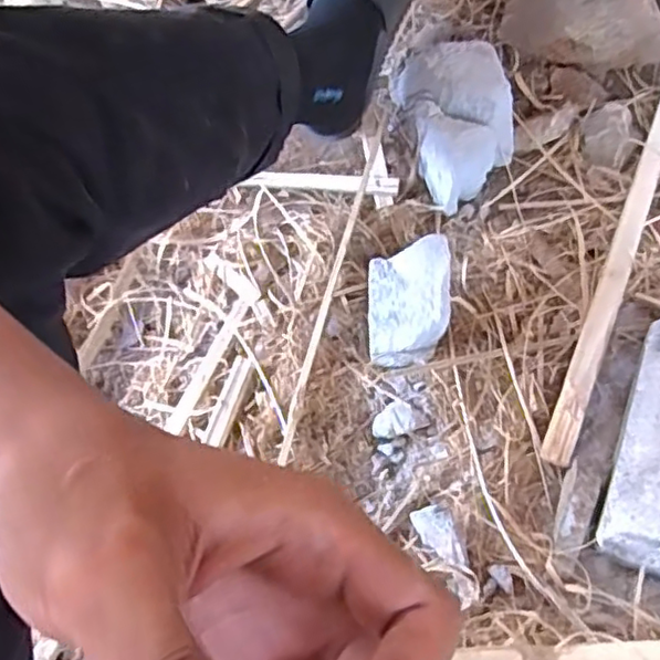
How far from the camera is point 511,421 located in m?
0.612

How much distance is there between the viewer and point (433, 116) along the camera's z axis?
2.441 ft

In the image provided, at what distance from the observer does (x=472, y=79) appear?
74.8 centimetres

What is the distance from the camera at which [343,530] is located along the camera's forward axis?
0.181 metres

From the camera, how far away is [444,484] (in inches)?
23.84

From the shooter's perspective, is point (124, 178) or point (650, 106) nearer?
point (124, 178)

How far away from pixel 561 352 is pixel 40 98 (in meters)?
0.476

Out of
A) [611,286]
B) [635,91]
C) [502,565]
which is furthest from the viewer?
[635,91]

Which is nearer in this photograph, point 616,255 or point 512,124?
point 616,255

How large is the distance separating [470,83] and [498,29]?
0.541 feet

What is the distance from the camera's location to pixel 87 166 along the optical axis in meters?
0.371

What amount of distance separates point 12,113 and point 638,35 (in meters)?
0.705

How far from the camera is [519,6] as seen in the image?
81.6 cm

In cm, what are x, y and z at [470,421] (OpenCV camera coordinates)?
(12.6, 8.1, 61.5)

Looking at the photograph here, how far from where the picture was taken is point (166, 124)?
45.6 centimetres

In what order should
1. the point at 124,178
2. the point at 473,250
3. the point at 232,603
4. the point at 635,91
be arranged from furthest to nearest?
the point at 635,91, the point at 473,250, the point at 124,178, the point at 232,603

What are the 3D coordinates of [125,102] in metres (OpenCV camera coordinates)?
(-0.120, -0.136, 0.428)

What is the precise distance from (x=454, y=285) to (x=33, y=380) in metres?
0.541

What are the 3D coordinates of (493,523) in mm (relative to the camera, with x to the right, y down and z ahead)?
(137, 160, 575)

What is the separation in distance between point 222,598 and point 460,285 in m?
0.543

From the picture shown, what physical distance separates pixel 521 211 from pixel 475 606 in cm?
40.6

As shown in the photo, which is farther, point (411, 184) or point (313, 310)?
point (411, 184)

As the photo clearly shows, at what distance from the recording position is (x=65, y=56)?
39.3cm
